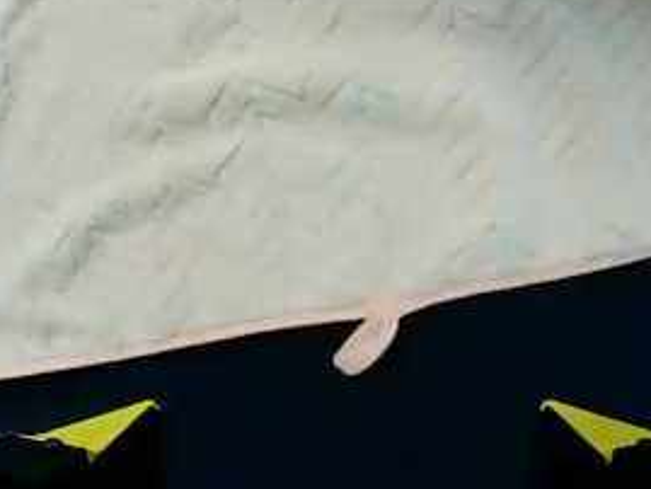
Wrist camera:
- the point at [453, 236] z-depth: 23.3 centimetres
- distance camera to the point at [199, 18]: 23.7 centimetres
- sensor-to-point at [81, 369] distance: 26.0 centimetres
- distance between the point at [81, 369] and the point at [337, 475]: 15.2 centimetres
